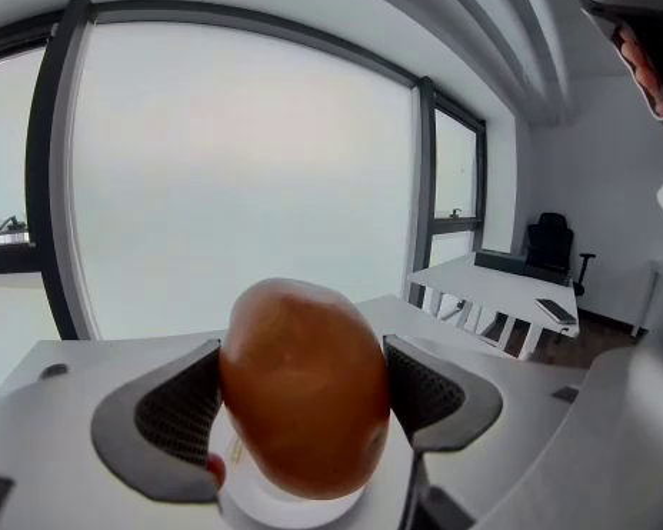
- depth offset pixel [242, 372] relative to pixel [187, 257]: -56.3 centimetres.
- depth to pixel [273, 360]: 7.4 centimetres.
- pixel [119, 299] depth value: 53.5 centimetres.
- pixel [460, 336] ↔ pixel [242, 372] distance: 51.4 centimetres.
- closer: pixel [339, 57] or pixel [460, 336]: Pixel [460, 336].
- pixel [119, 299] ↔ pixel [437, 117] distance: 181.5 centimetres.
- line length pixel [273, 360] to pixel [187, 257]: 73.4 centimetres.
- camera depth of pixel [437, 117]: 109.0 centimetres.
